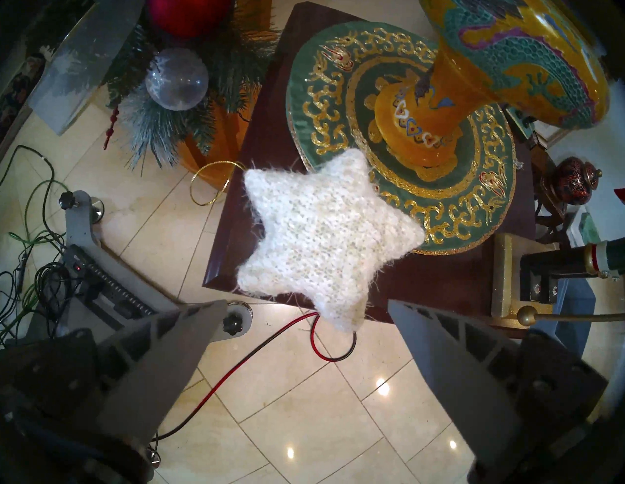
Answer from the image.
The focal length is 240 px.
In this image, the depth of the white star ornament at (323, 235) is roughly 13.4 cm.
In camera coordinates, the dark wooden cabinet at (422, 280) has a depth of 19.7 cm.
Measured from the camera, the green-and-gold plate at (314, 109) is 19.2 cm away.
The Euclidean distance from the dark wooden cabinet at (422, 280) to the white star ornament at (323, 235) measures 11.3 cm.
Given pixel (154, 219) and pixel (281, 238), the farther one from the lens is pixel (154, 219).
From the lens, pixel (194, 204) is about 82.9 cm away.
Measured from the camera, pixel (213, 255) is 16.8 cm away.
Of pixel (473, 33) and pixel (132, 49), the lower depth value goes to pixel (473, 33).
